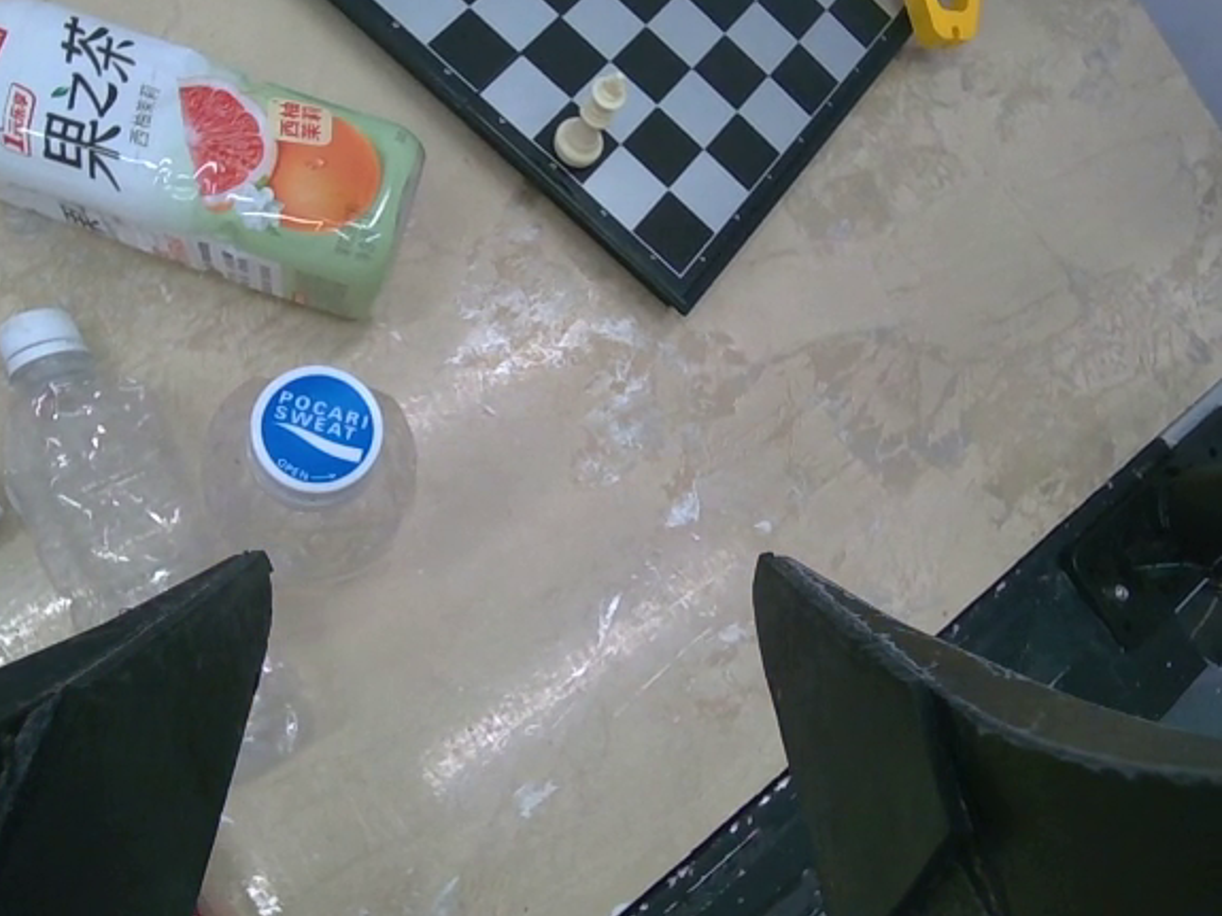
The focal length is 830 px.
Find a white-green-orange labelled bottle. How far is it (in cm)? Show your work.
Position in the image: (183, 149)
Edges: (97, 230), (163, 42)
Size in pixels = √((163 − 97)² + (230 − 42)²) = 199 px
Actual size ≈ 8.3 cm
Distance from the camera = focal length × actual size ÷ size in pixels = 830 × 8.3 ÷ 199 = 34.6 cm
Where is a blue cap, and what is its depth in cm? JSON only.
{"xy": [313, 430], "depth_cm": 18.4}
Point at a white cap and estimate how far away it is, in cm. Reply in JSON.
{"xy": [43, 338], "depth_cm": 33.5}
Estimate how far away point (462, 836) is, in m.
0.38
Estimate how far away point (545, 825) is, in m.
0.39
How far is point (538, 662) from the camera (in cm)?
40.1
